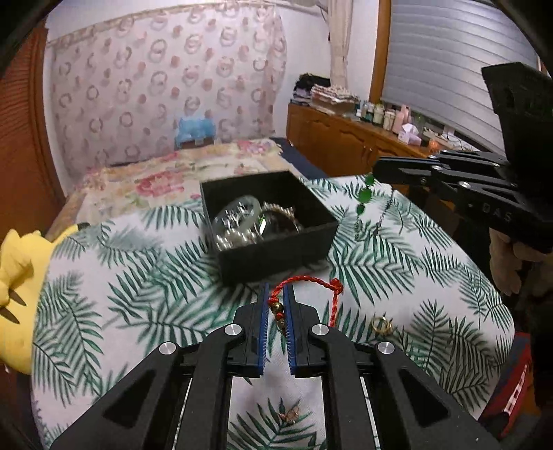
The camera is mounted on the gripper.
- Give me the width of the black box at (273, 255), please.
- 13.4 centimetres
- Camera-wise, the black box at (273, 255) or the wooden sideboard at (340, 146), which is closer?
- the black box
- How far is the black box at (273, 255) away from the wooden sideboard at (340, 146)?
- 160.0 centimetres
